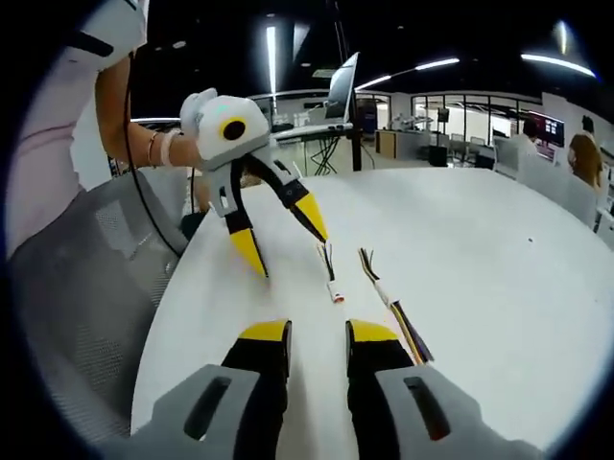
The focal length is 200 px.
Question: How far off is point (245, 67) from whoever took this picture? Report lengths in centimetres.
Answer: 327 cm

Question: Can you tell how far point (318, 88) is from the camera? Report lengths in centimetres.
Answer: 520 cm

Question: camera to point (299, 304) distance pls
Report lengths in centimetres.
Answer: 19 cm

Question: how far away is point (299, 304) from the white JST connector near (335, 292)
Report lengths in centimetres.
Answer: 4 cm

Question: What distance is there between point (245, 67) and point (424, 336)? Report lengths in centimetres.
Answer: 527 cm

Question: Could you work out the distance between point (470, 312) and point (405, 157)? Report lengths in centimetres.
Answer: 512 cm

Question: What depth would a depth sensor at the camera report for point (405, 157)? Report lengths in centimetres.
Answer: 439 cm

